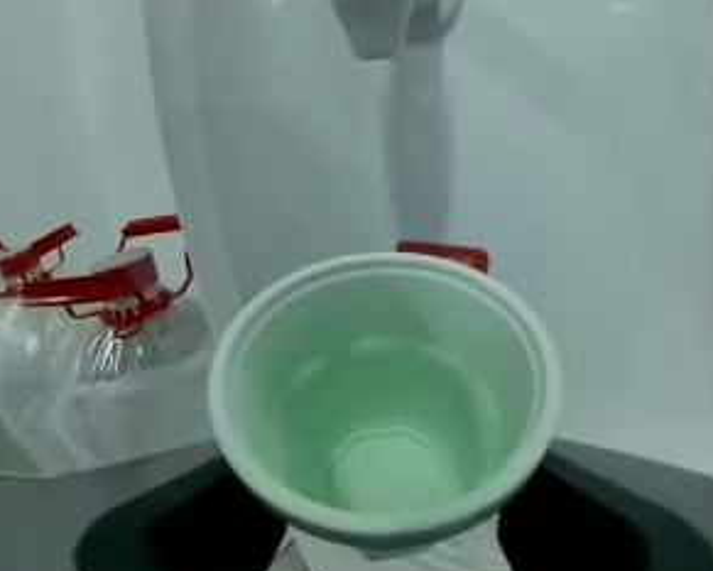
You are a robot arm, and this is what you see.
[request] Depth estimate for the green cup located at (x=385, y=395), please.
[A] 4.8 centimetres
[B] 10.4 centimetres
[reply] [B]
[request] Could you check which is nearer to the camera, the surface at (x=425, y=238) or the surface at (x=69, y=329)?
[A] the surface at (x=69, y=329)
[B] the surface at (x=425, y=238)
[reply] [B]
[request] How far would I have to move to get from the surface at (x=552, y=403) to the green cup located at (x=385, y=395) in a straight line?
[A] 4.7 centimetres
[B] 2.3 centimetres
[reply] [A]
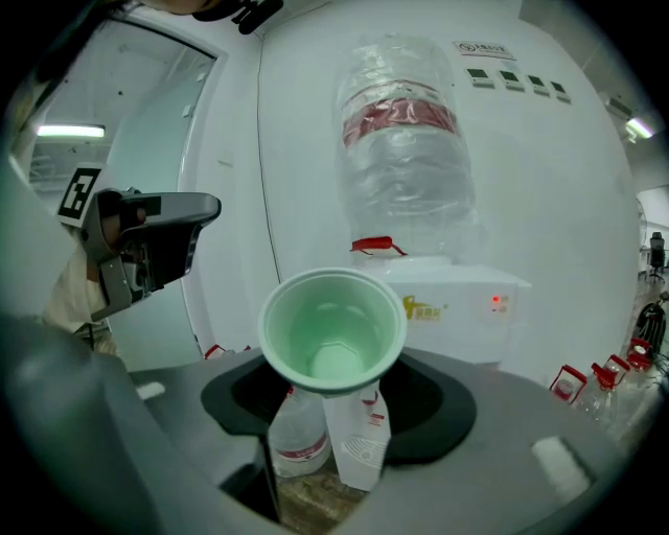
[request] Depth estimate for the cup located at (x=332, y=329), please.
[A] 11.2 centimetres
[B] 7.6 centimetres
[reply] [A]
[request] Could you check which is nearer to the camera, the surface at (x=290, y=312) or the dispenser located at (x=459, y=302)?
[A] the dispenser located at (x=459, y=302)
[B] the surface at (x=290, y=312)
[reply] [B]
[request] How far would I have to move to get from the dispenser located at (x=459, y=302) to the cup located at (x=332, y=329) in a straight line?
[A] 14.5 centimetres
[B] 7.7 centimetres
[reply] [A]
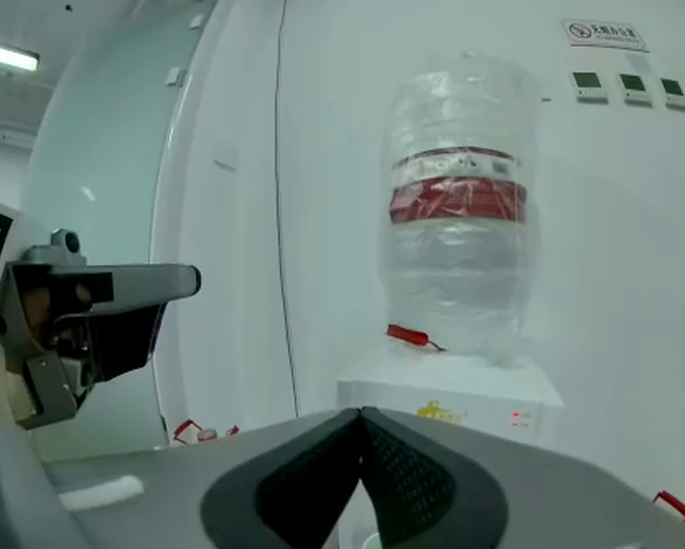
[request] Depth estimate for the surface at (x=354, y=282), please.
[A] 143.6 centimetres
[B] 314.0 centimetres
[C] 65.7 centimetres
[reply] [C]
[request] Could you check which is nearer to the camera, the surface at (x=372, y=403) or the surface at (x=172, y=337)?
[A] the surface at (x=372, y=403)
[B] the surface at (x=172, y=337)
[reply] [A]
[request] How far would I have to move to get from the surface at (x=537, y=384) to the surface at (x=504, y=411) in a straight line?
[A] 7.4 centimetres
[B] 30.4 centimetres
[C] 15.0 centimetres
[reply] [A]
